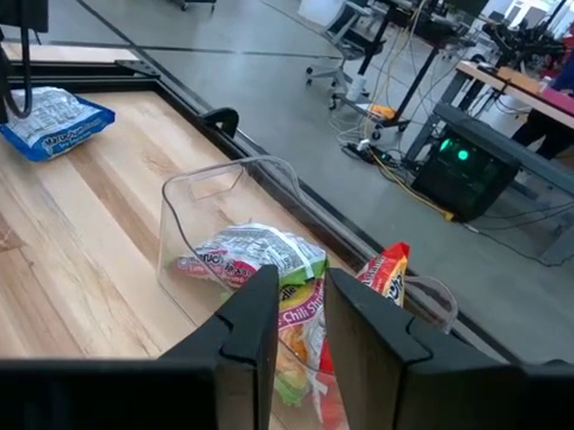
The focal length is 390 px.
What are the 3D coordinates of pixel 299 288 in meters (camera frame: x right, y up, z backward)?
(0.012, -0.070, -0.370)

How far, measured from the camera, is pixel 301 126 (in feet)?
10.321

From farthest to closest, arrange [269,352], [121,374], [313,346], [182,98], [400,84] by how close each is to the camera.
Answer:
[400,84] > [182,98] > [313,346] > [269,352] > [121,374]

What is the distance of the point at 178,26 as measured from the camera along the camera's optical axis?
3.996 meters

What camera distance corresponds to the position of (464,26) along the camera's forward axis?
3.013 m

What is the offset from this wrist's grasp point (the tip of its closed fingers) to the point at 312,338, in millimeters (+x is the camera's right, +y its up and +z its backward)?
(15, -78, -198)

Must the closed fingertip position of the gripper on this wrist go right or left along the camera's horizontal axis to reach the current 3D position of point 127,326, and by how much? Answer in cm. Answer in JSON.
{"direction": "left", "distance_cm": 14.6}

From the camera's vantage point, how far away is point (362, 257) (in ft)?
1.633

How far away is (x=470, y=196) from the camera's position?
2.677 m

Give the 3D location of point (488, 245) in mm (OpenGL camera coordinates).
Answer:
(1351, -205, -2674)

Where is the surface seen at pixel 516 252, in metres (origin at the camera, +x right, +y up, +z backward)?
(1.570, -0.259, -2.739)

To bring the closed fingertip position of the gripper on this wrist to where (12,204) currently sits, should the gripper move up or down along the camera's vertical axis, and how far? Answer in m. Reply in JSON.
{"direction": "up", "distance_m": 0.030}

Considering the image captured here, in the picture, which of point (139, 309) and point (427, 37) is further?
point (427, 37)

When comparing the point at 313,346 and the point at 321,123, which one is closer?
the point at 313,346

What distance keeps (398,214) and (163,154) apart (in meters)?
2.220

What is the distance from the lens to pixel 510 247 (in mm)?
2770

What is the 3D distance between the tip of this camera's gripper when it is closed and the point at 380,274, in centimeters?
23.0

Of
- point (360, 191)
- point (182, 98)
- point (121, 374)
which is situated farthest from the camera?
point (360, 191)

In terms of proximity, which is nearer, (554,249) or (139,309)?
(139,309)

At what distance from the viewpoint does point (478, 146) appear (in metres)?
2.624

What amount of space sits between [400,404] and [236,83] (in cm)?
354.3

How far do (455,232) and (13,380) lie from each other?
2.869m

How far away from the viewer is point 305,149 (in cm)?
284.7

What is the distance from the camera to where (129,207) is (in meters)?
0.449

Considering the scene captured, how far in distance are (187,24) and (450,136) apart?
302.4cm

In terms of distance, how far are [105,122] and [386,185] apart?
253.7 centimetres

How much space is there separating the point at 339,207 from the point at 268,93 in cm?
152.6
